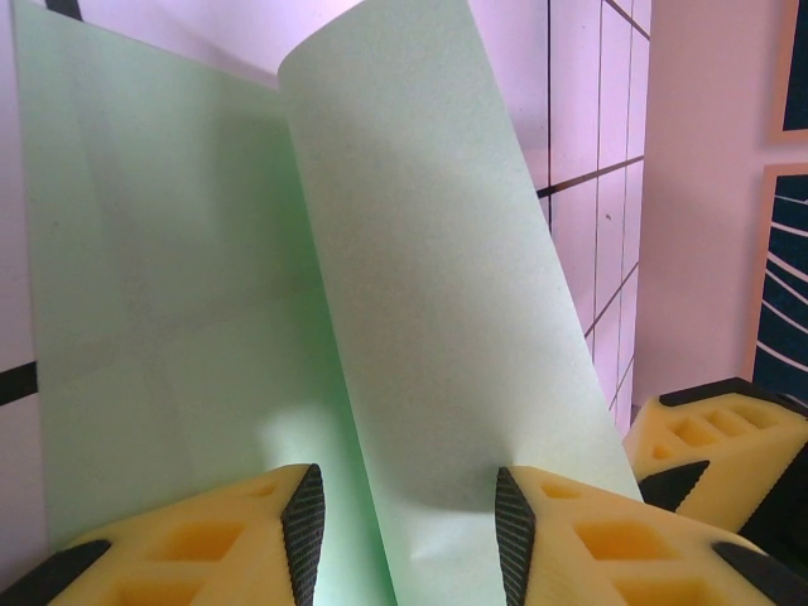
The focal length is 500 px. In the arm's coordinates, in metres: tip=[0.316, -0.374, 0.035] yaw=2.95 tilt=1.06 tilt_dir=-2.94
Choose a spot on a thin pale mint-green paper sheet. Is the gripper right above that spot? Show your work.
Thin pale mint-green paper sheet: at (192, 375)
Going straight down, the gripper lands at: (409, 487)
Error right in the picture: about -0.026 m
Error up in the picture: about 0.024 m
Picture right, in the arm's axes = (cos(yaw), sin(yaw)) = (cos(2.95), sin(2.95)) = (-0.982, 0.190)
Picture up, in the arm's axes = (-sin(yaw), cos(yaw)) = (-0.190, -0.982)
Move = error right * picture right + error up * picture up = -0.026 * (-0.982, 0.190) + 0.024 * (-0.190, -0.982) = (0.021, -0.029) m
Goal = tip + move = (0.316, -0.374) + (0.021, -0.029) = (0.337, -0.403) m
Distance to move = sqrt(0.021^2 + (-0.029)^2) = 0.036 m
Lined up (within 0.02 m)? 0.036 >= 0.02, so no
